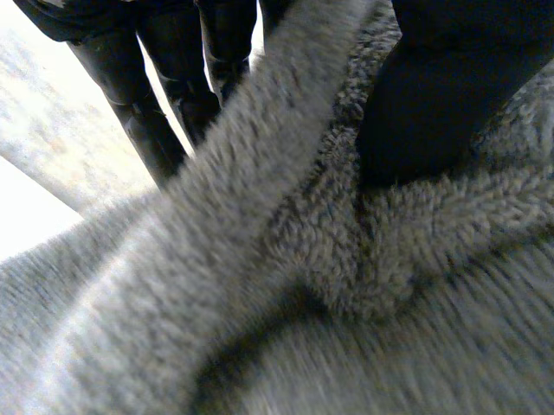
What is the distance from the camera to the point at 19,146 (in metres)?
0.424

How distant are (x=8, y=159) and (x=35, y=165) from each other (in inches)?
1.19

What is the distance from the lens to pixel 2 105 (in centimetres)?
41.3

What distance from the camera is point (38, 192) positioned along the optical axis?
0.410 m

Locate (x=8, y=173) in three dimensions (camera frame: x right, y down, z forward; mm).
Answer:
(-317, -44, 395)

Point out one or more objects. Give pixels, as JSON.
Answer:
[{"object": "grey fleece", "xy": [286, 259]}]

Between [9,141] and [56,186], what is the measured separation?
0.075 m

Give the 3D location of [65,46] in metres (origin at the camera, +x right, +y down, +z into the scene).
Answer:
(-0.264, -0.204, 0.418)

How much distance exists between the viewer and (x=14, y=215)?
35.3 cm

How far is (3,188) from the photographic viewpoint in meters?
0.372

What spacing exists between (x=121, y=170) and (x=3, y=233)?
0.522 ft

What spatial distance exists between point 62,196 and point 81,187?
0.027 meters

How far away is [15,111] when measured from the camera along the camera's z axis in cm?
41.7

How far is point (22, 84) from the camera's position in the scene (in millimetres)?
414

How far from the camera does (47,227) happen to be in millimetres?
378
